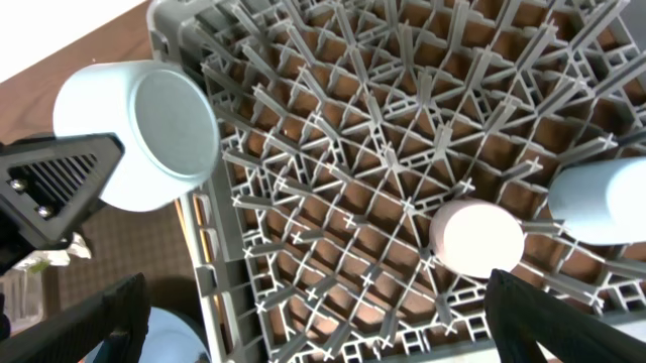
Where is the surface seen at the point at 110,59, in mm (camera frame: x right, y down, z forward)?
(-341, -196, 529)

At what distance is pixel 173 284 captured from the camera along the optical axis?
44.0 centimetres

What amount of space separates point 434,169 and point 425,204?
0.040m

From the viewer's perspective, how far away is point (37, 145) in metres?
0.193

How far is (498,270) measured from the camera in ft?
0.287

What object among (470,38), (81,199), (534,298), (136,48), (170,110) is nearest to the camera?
(534,298)

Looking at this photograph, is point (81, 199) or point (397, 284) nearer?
point (81, 199)

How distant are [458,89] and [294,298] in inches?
11.99

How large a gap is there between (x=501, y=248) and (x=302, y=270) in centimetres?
22.0

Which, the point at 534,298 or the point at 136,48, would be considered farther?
the point at 136,48

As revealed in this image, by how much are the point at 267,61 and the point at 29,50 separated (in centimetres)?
46.7

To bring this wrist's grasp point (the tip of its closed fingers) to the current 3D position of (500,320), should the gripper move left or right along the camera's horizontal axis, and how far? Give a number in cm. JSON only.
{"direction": "right", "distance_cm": 4.5}

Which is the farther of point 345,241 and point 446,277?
point 345,241

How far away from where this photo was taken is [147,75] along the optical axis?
0.726 ft

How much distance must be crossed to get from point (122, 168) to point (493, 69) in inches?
14.24

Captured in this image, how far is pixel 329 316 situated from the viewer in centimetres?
36.4

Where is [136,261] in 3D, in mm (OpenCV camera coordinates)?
(-260, 116, 462)

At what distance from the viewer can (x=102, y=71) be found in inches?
8.82

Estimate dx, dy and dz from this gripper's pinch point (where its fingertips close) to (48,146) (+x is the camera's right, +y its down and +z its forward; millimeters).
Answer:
(-161, -55, 98)

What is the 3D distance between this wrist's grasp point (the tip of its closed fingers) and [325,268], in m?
0.298

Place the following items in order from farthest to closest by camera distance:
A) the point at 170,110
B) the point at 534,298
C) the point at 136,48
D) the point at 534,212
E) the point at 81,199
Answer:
the point at 136,48, the point at 534,212, the point at 170,110, the point at 81,199, the point at 534,298

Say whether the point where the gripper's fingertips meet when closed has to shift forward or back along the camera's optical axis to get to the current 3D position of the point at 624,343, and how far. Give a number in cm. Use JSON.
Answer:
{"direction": "back", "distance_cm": 3.8}

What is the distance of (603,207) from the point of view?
0.236 metres

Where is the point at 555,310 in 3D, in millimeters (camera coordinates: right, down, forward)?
(49, 27, 68)

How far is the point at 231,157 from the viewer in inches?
13.62

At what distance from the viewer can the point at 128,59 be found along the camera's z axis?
0.518m

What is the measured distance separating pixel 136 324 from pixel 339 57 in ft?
1.259
